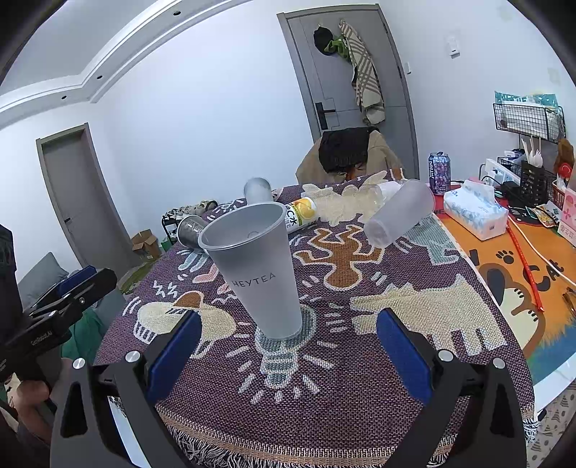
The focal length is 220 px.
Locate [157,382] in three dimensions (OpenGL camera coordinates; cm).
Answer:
(-4.9, -5.1, -6.1)

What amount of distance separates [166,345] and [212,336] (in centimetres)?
23.2

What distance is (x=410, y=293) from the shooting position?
0.26 metres

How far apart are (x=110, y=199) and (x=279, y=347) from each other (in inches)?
118.27

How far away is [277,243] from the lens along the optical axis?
0.608ft

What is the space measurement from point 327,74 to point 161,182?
1.94 metres

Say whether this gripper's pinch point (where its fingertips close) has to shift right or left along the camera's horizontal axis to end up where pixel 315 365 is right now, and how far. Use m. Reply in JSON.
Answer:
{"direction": "right", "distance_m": 0.029}

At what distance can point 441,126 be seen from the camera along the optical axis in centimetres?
102.7

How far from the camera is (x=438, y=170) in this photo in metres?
0.46

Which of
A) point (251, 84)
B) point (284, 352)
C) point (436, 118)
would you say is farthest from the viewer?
point (251, 84)

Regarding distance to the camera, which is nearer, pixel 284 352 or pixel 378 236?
pixel 284 352

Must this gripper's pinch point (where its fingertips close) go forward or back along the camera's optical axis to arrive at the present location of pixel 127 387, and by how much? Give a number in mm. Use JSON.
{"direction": "back", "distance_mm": 82}

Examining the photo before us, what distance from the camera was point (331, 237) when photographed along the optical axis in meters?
0.44

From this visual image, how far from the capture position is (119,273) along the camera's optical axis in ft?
7.34

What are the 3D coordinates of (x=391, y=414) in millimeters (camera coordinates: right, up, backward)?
(95, -153, -141)

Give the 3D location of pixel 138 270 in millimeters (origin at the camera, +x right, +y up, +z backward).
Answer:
(-1982, -321, -2437)

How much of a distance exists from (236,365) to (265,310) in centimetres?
8.9

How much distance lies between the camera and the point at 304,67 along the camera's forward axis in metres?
1.34

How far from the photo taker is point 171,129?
173.0cm

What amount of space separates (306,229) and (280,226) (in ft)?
1.05

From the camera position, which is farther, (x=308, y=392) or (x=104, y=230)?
(x=104, y=230)

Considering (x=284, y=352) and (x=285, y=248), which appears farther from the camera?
(x=284, y=352)

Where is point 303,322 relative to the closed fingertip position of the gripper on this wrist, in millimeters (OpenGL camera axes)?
(19, -61, -143)

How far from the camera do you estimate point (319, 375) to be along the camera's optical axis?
20.3cm

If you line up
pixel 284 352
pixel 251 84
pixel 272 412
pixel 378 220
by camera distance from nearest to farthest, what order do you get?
1. pixel 272 412
2. pixel 284 352
3. pixel 378 220
4. pixel 251 84

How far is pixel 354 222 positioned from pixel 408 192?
139 mm

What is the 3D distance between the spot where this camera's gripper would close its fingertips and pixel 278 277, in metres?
0.07
